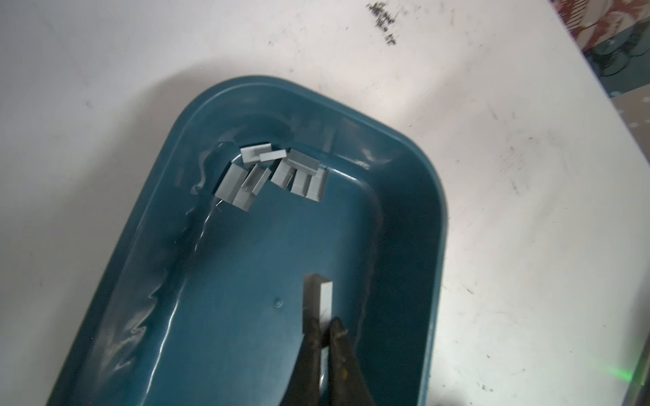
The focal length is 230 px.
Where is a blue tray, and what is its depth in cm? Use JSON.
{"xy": [190, 334], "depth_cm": 15.2}
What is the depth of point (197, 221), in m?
0.158
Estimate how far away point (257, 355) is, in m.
0.162
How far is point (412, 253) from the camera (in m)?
0.160
